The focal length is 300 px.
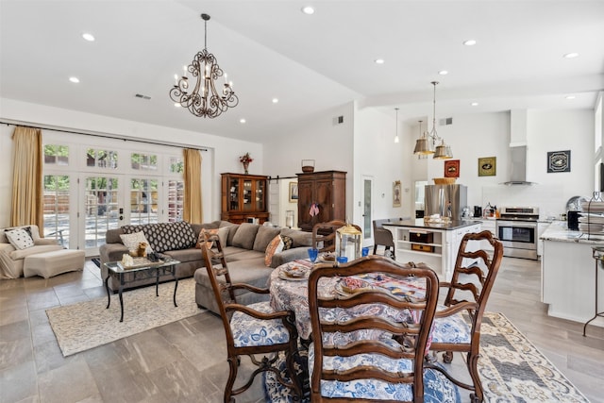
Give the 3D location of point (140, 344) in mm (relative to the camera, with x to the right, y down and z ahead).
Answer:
(-1471, 1295, 2684)

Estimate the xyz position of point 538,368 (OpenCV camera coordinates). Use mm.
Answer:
(1798, 1270, 2246)

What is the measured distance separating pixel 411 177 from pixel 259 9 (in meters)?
7.33

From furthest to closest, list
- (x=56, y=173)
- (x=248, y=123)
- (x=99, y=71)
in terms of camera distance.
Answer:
(x=248, y=123)
(x=56, y=173)
(x=99, y=71)

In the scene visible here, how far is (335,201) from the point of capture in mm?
6750

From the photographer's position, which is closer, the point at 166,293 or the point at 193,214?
the point at 166,293

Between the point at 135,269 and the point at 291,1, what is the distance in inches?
138

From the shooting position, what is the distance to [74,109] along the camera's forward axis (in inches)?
230

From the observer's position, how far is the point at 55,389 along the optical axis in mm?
2053

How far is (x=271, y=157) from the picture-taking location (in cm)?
891

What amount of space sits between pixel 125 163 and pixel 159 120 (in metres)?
1.30

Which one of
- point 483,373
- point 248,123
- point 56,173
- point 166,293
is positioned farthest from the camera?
point 248,123

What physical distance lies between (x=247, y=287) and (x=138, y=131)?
6070mm

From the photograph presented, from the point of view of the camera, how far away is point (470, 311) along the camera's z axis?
1.94 metres

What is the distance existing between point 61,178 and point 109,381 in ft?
18.3

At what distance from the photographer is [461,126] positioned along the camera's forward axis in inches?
294

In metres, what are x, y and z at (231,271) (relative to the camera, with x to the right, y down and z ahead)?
(-0.84, 0.84, 3.55)

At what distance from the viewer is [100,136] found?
6.44m

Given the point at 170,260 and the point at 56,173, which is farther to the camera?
the point at 56,173

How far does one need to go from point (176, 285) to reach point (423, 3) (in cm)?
434

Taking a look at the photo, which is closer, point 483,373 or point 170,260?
point 483,373

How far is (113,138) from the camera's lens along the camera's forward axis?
6641mm

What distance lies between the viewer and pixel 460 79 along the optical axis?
5250mm
